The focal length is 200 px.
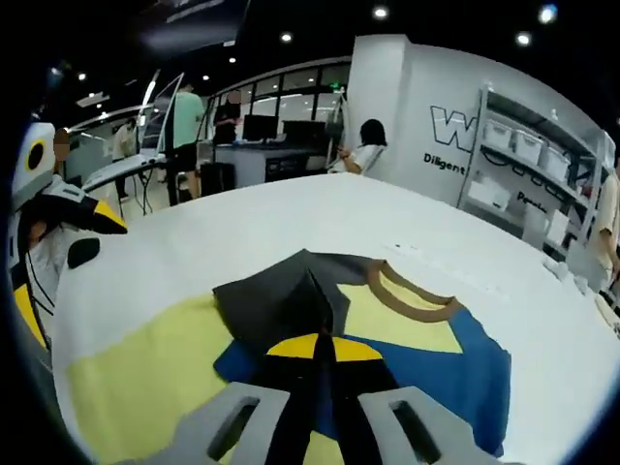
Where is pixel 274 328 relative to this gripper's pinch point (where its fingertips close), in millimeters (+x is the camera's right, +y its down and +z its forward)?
(-55, 26, 52)

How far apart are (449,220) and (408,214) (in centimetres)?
17.6

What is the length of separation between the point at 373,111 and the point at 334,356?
2557mm

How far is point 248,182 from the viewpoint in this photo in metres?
2.119

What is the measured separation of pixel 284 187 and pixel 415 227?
1.350 ft

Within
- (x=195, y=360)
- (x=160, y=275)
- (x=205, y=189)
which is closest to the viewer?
(x=195, y=360)

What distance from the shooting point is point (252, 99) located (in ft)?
12.531

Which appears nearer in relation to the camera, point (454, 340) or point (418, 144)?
point (454, 340)

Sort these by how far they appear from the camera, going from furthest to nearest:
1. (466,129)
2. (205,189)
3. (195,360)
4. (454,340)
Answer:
(205,189)
(466,129)
(454,340)
(195,360)

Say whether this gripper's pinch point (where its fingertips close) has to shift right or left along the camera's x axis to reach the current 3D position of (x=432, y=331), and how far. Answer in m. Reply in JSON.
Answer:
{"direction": "right", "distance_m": 0.116}

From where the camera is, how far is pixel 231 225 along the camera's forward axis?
1.200 feet

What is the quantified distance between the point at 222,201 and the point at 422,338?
516 mm

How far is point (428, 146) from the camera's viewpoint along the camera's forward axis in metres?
2.017

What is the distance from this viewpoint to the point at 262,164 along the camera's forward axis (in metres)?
1.915

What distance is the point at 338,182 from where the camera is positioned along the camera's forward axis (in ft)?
2.555

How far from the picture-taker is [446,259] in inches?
13.74

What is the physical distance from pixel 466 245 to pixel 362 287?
0.359m

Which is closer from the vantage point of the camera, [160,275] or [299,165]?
[160,275]

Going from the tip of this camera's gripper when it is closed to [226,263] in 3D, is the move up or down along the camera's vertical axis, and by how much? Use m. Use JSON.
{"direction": "up", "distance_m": 0.027}

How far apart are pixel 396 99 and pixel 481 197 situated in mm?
1407

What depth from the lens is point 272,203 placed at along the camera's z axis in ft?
1.607

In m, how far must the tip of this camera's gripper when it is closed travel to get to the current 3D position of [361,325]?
0.083

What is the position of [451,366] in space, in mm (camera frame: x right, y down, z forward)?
(134, 127, 150)

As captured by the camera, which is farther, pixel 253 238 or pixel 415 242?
pixel 415 242

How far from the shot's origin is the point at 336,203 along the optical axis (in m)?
0.540

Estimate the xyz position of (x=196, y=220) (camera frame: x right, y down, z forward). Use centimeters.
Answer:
(-26.1, -4.8, 37.2)

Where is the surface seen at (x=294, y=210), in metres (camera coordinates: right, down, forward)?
(-0.059, -0.074, 0.463)
